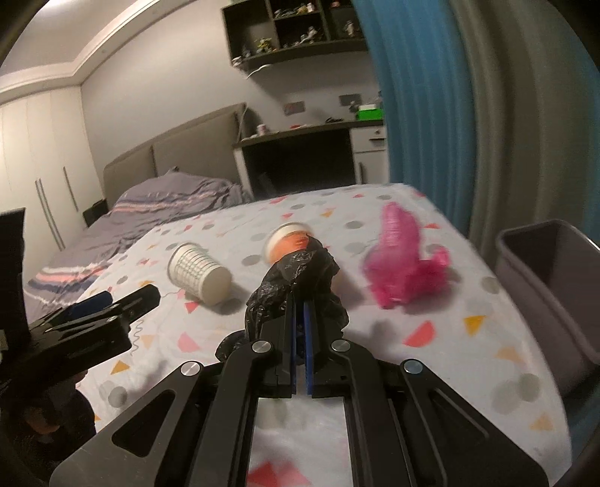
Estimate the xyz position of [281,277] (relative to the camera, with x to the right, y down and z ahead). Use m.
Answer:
(-0.009, 0.018, 0.126)

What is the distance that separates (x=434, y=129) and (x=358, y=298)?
2.037 feet

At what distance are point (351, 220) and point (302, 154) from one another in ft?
4.008

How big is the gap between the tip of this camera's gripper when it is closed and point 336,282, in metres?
0.155

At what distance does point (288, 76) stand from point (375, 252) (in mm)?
1858

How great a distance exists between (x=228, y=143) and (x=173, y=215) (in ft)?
2.359

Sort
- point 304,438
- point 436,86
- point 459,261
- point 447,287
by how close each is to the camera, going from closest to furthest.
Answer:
point 304,438 < point 447,287 < point 459,261 < point 436,86

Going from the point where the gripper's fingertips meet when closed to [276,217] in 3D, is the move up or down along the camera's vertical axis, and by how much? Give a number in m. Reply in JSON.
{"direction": "up", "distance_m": 0.096}

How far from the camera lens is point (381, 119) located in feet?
3.692

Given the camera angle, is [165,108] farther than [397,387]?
Yes

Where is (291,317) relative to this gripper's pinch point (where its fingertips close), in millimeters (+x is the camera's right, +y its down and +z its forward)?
(-4, -5, -30)

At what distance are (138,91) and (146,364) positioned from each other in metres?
2.589

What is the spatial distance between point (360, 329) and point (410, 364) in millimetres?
148

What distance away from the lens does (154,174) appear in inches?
68.28

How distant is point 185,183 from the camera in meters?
1.531

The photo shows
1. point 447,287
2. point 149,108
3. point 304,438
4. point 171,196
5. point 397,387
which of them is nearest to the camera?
point 397,387

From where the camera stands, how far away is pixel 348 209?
46.3cm

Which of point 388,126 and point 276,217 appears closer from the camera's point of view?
point 276,217

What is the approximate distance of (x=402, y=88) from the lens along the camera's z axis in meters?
0.704

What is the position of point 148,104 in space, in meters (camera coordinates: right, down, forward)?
(-1.466, -1.378, 1.614)

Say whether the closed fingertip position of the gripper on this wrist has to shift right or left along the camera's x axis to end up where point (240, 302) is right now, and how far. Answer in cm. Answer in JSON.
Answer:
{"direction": "left", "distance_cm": 7.2}

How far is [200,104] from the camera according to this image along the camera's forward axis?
163.1cm

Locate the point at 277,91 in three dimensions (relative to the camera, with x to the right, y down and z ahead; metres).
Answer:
(-0.163, -1.235, 1.564)

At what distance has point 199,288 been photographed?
255 mm

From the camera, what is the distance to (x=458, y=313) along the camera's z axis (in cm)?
18.8

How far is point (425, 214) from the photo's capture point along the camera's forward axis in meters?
0.383

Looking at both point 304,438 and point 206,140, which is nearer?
point 304,438
